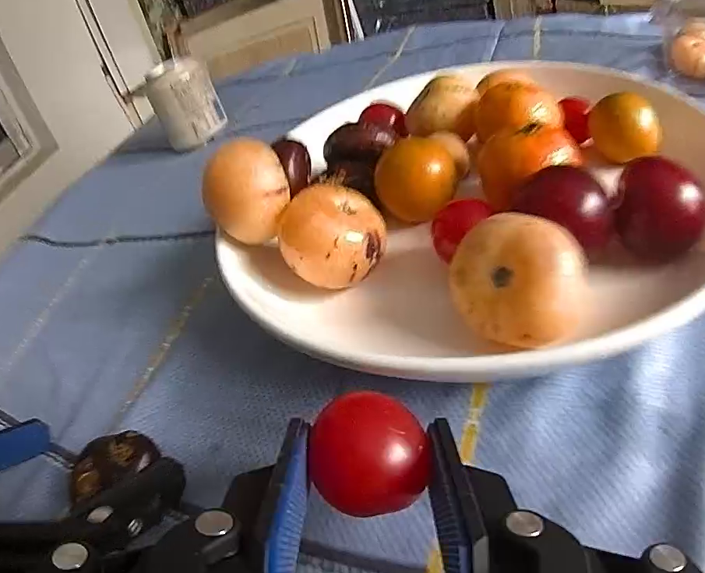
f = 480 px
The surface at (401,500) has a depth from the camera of one hundred five millimetres.
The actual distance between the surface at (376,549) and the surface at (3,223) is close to one thousand three hundred fifty-two millimetres.
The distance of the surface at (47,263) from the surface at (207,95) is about two hundred twenty-four millimetres.
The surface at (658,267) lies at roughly one hundred fifty-six millimetres from the camera.
